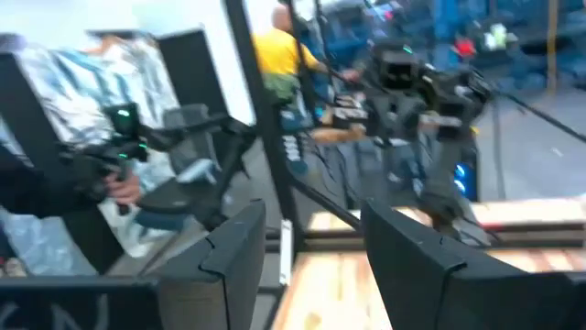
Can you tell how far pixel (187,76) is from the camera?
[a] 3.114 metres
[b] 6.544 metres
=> a
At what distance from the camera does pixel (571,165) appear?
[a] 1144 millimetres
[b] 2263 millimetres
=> b
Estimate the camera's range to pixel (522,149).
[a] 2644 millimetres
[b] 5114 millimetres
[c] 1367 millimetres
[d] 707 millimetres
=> a
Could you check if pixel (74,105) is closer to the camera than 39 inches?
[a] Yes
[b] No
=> b
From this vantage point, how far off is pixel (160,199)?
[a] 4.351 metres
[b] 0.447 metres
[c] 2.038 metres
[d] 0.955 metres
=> c
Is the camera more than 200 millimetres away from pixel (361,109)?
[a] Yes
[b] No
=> a
